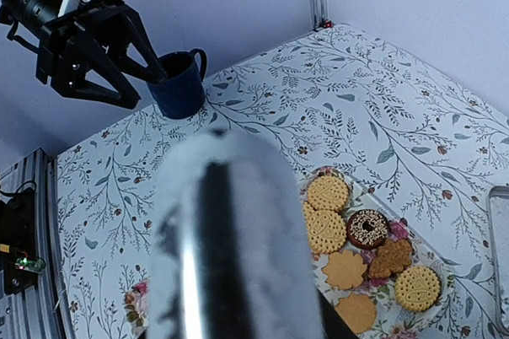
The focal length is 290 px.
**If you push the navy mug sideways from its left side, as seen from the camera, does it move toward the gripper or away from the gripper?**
toward the gripper

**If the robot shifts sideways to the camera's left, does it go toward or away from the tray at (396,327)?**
away from

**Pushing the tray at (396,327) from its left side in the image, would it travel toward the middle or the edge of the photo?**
the edge

